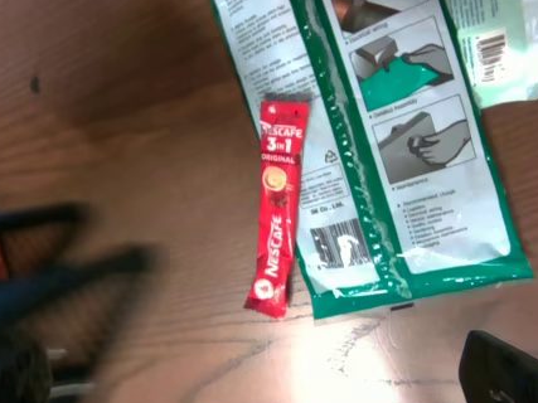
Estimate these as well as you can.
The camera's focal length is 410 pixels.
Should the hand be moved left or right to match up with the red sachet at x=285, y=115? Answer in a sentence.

For alignment with the red sachet at x=285, y=115, the direction of travel is right.

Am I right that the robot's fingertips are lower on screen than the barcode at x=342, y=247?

Yes.

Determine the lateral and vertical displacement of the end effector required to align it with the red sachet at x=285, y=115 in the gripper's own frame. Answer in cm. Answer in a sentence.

To center the red sachet at x=285, y=115 on the tool axis, the gripper moves 2 cm to the right and 2 cm up.

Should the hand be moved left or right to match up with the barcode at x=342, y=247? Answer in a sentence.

For alignment with the barcode at x=342, y=247, the direction of travel is right.

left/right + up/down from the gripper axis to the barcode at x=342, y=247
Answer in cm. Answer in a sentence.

In the gripper frame, pointing the fingers straight at the barcode at x=342, y=247 calls for a shift of 6 cm to the right and 6 cm down.

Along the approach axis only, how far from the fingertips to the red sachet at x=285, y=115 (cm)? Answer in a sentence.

In the pointing direction, the distance still to close between the jaws and the red sachet at x=285, y=115 is 20 cm.

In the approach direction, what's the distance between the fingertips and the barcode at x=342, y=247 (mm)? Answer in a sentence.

Along the tool axis, the barcode at x=342, y=247 sits beyond the tool tip by 174 mm.

